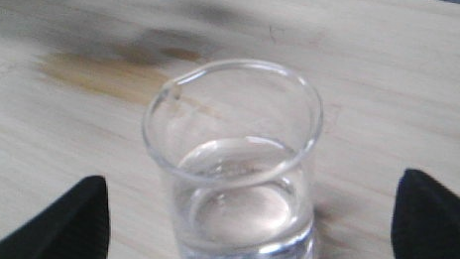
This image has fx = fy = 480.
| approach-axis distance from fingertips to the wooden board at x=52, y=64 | 15.1 centimeters. |
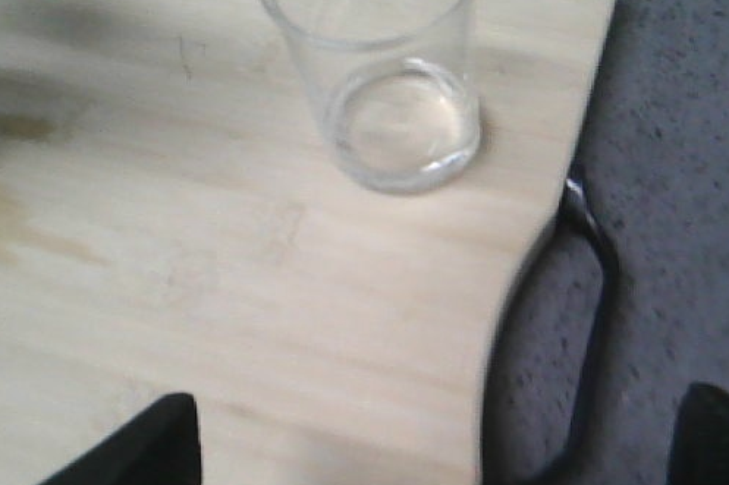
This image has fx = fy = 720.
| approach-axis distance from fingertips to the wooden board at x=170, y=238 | 8.6 centimeters. |
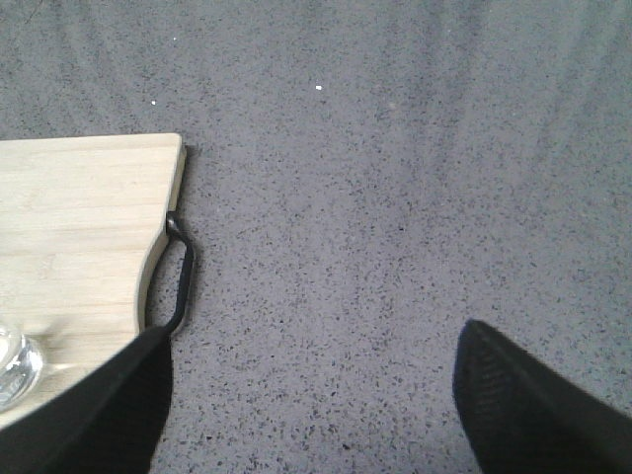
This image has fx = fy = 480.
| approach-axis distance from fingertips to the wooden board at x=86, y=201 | 23.6 centimeters. |
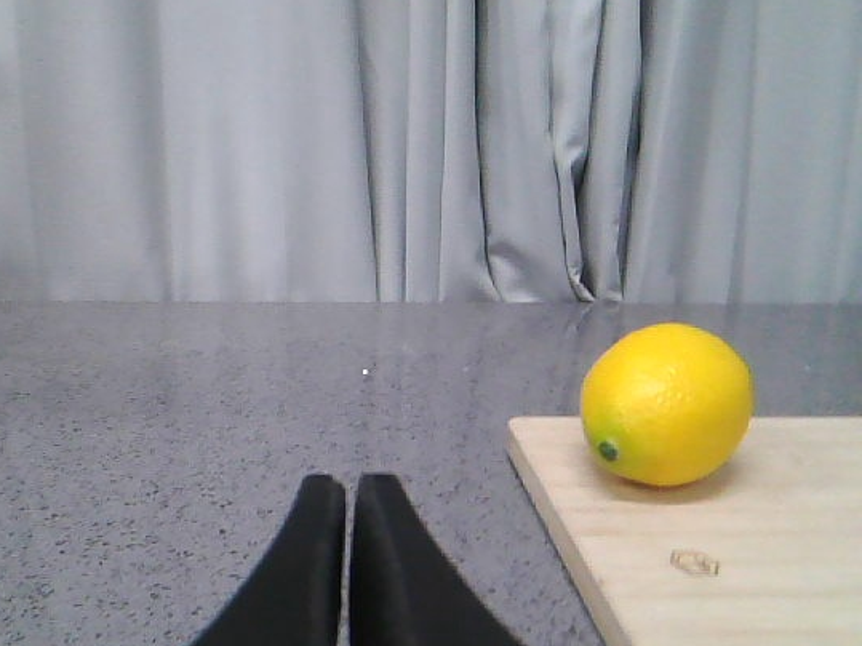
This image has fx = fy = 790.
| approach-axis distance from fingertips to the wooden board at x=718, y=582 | 13.3 centimeters. |
